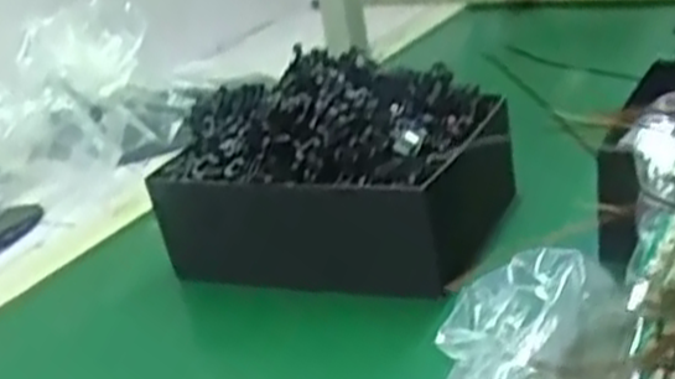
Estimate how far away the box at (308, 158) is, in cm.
70.5
